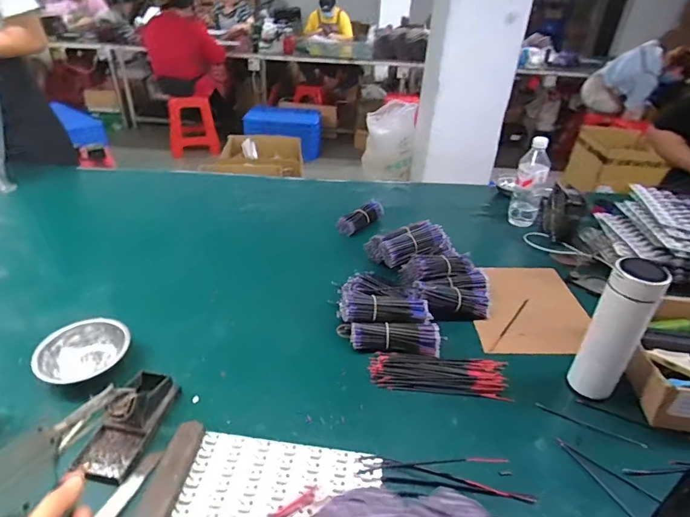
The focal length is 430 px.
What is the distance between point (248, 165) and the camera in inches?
75.39

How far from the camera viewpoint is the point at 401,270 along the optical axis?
2.928 feet

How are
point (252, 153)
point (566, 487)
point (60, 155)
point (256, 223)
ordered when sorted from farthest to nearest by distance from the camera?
point (252, 153) > point (60, 155) > point (256, 223) > point (566, 487)

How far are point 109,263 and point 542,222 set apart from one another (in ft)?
4.069

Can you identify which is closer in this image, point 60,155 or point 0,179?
point 0,179

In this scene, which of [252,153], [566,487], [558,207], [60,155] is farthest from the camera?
[252,153]

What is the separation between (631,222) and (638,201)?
5.1 centimetres

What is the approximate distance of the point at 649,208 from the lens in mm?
940

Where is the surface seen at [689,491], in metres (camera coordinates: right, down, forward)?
(0.363, 0.246, 0.456)

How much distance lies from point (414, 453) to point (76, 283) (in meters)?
1.169

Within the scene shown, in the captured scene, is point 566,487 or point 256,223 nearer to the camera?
point 566,487

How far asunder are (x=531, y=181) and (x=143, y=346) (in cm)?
118.6

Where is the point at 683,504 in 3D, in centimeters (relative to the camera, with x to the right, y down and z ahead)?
(36.5, 26.5, 46.7)

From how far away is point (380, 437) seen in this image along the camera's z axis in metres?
0.601

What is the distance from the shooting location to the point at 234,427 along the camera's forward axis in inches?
23.65

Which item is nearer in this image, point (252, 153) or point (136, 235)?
point (136, 235)

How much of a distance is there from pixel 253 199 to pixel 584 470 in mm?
954

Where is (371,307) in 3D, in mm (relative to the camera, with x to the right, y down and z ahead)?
(45, 83, 734)

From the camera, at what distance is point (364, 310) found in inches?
28.89

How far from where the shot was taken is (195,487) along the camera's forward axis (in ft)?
1.709

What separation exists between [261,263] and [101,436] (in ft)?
2.345

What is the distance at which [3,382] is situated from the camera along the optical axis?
0.639 meters

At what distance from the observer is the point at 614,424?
624 millimetres
